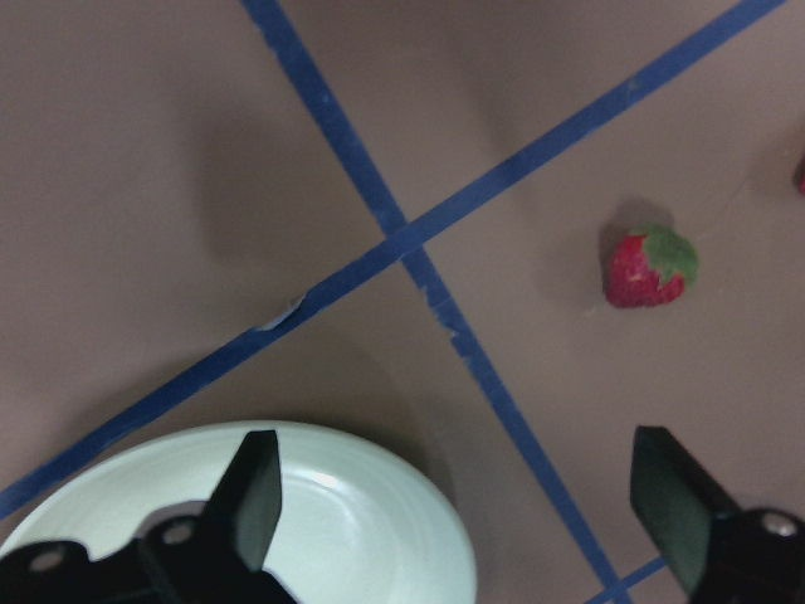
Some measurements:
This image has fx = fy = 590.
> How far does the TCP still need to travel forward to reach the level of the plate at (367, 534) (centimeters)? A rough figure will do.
Around 8 cm forward.
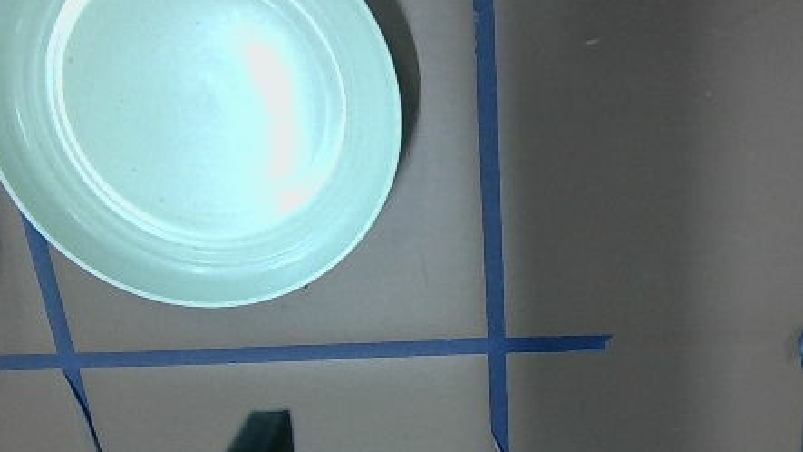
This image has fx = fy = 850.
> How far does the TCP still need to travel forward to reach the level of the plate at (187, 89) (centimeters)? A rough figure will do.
Around 26 cm forward.
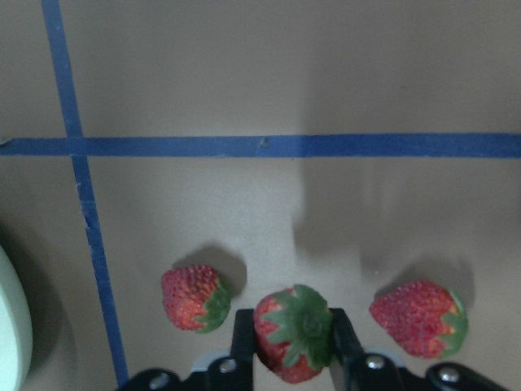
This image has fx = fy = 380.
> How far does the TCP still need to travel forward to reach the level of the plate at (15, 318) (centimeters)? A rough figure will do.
Around 5 cm forward.
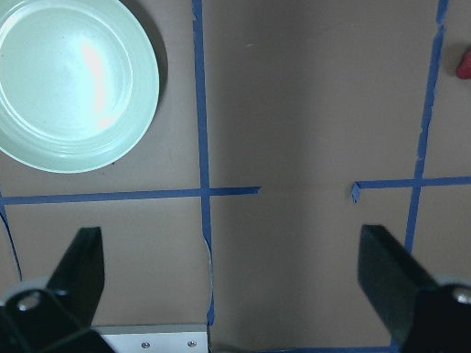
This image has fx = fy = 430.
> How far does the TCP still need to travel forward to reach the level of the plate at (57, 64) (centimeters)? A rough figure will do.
Around 28 cm forward.
